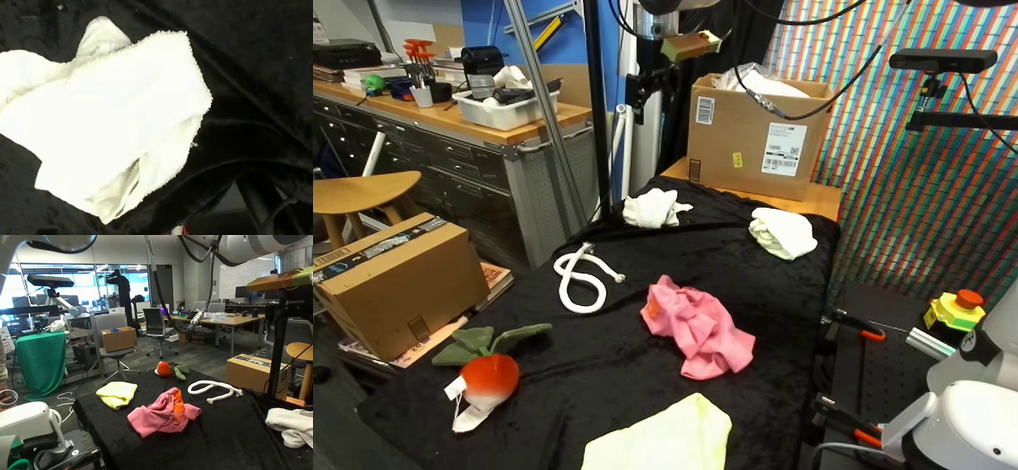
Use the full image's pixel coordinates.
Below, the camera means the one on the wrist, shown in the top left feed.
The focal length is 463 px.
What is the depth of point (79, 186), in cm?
42.7
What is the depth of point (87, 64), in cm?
36.5
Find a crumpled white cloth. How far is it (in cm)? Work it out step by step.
Position in the image: (109, 121)
Edges: (17, 143), (209, 91)
Apparent size = √((209 − 17)² + (143 − 91)²) = 199 px
Actual size ≈ 17.1 cm
Distance from the camera = focal length × actual size ÷ apparent size = 463 × 17.1 ÷ 199 = 39.8 cm
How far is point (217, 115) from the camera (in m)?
0.419
